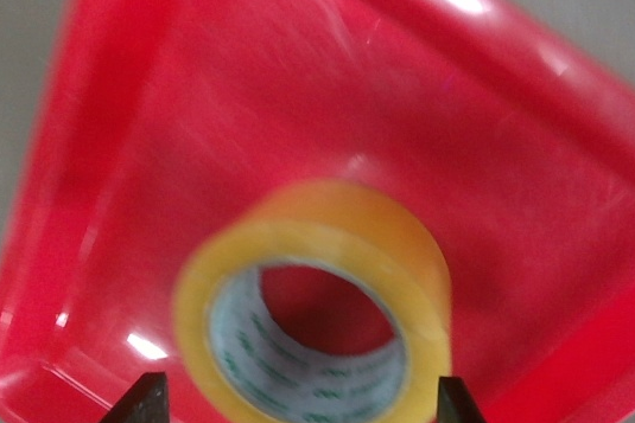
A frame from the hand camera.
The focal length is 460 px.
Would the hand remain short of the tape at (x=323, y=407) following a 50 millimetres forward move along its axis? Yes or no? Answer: no
